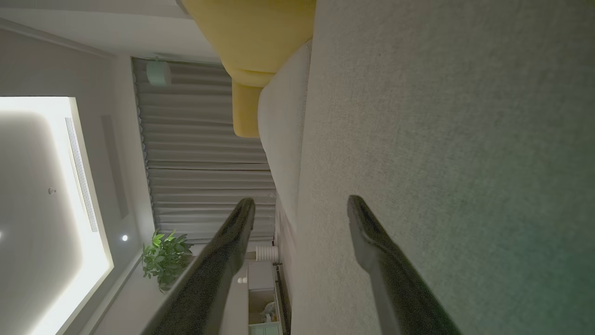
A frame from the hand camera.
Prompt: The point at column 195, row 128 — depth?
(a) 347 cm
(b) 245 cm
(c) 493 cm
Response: (a)

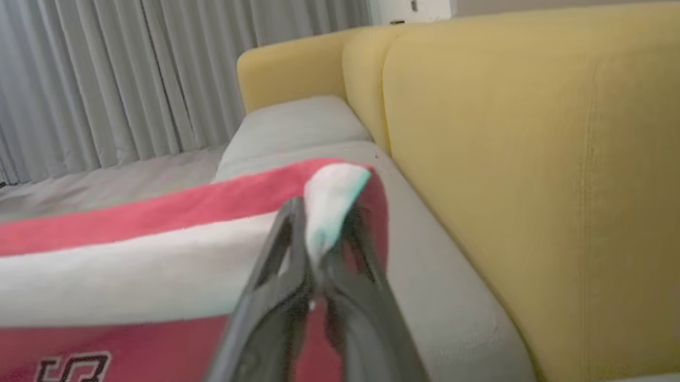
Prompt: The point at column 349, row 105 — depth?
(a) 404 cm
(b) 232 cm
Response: (b)

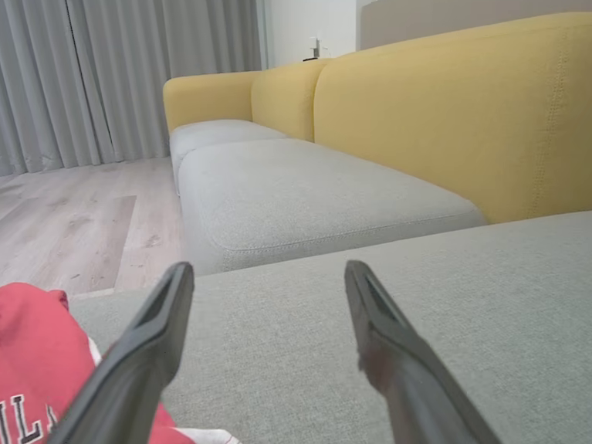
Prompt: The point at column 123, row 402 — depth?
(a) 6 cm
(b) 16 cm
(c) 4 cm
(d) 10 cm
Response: (a)

